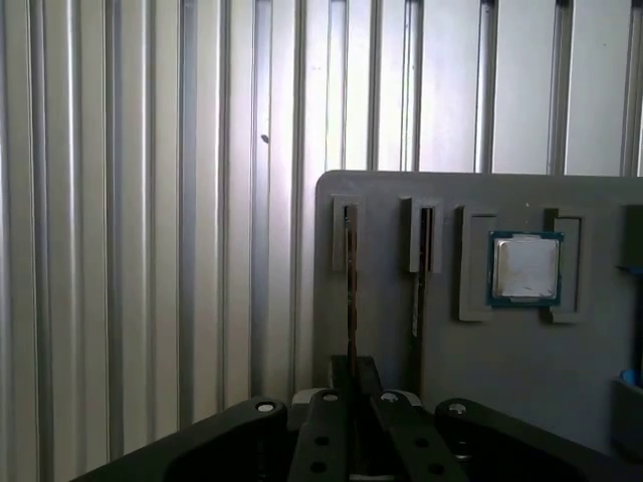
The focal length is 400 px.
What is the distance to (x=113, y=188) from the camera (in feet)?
0.695

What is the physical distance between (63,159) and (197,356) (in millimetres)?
129

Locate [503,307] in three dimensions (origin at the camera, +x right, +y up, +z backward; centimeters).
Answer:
(9.6, -3.3, -20.8)

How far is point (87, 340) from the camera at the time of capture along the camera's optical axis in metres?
0.216

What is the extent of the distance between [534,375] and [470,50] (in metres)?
0.176

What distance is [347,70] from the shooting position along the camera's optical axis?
0.684 feet

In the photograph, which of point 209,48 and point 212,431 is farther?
point 209,48

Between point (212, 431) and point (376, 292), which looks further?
point (376, 292)

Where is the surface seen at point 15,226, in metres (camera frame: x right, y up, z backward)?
(-0.167, 0.010, -0.213)

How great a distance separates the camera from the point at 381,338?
0.209m

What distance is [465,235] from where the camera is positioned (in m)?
0.196

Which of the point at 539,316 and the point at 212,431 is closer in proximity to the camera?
the point at 212,431

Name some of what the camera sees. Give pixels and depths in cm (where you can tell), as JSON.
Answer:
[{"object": "ram", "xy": [352, 282]}, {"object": "grey holder", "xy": [501, 382], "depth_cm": 21.1}]

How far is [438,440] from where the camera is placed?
0.291 ft

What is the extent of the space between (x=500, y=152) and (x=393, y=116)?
6.0cm

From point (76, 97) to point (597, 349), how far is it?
0.308 meters

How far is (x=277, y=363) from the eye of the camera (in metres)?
0.217

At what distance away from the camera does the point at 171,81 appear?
20.9 cm
